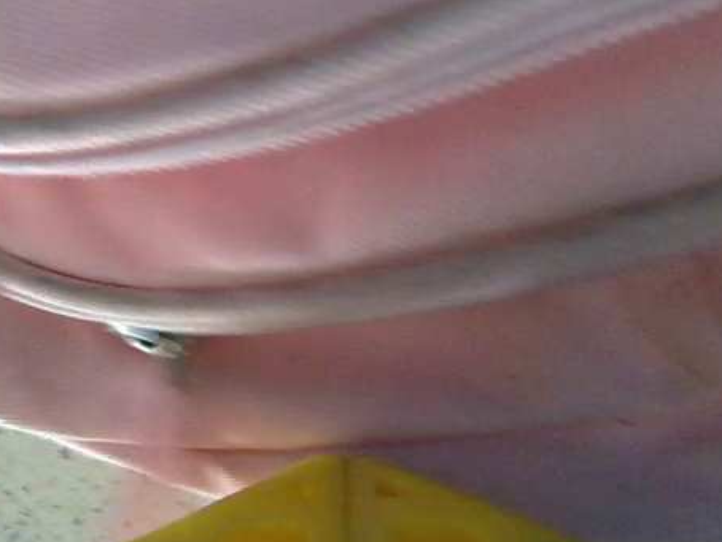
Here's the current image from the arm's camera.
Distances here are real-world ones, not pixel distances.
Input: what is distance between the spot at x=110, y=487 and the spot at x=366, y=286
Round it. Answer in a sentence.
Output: Going straight from the spot at x=110, y=487 to the spot at x=366, y=286 covers 5 inches.
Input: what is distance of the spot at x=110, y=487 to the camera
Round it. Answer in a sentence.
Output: The spot at x=110, y=487 has a depth from the camera of 7 inches.
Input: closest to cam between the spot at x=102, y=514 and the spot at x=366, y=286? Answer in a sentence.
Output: From the camera's viewpoint, the closer of the spot at x=102, y=514 and the spot at x=366, y=286 is the spot at x=366, y=286.
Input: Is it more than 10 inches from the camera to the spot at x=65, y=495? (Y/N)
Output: N.
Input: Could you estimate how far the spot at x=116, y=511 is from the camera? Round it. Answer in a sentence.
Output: The z-distance from the camera to the spot at x=116, y=511 is 7 inches.
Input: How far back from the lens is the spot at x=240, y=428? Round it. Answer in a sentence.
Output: The spot at x=240, y=428 lies at roughly 4 inches from the camera.
